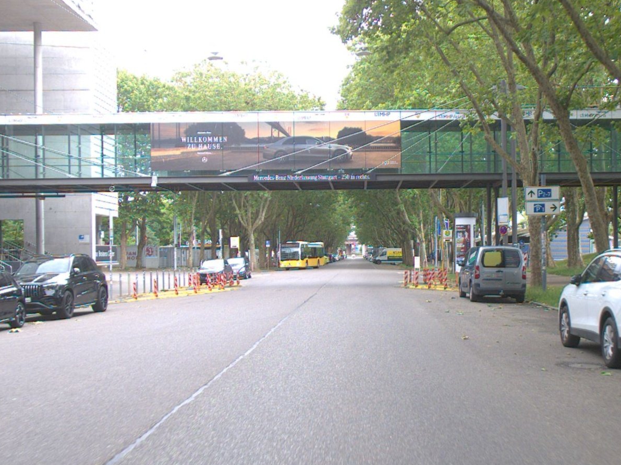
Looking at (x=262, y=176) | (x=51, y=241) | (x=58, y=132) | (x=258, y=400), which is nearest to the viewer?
(x=258, y=400)

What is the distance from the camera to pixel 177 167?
41018 mm

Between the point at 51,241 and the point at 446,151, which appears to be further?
the point at 51,241

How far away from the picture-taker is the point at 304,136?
4069 cm

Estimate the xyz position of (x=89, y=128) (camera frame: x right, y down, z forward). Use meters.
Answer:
(-11.26, -5.08, 44.36)

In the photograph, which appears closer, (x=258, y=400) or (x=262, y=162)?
(x=258, y=400)

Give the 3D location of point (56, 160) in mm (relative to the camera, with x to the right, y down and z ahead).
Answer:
(-12144, -3291, 41686)

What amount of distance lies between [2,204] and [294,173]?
778 inches

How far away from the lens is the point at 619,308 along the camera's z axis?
11.3 meters

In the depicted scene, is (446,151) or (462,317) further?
(446,151)

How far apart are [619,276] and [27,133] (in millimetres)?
39287

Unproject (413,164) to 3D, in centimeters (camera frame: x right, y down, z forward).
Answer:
(493, -310, 4019)

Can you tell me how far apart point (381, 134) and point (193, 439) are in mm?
34165

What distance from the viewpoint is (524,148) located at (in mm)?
33155

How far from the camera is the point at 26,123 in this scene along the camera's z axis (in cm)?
4148

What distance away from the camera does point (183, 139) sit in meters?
40.9

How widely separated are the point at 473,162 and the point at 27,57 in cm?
2718

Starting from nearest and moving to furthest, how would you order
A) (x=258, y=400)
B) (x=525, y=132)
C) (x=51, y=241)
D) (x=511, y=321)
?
(x=258, y=400)
(x=511, y=321)
(x=525, y=132)
(x=51, y=241)

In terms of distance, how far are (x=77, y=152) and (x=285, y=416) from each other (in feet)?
146

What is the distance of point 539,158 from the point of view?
3497 cm

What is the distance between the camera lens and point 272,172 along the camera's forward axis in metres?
40.7

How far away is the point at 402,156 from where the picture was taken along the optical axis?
4036 cm

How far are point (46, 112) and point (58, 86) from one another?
1.62 metres
